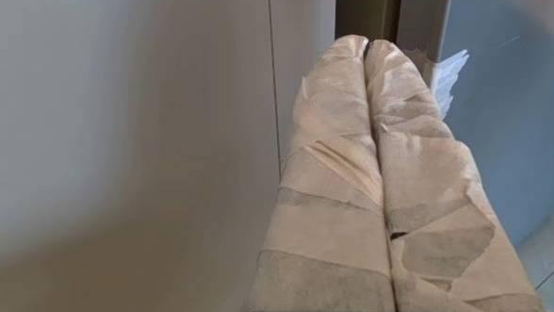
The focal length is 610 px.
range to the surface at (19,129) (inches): 15.7
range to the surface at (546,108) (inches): 29.4
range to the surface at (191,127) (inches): 19.5
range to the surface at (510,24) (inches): 21.0
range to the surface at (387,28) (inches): 21.1
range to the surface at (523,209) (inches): 38.4
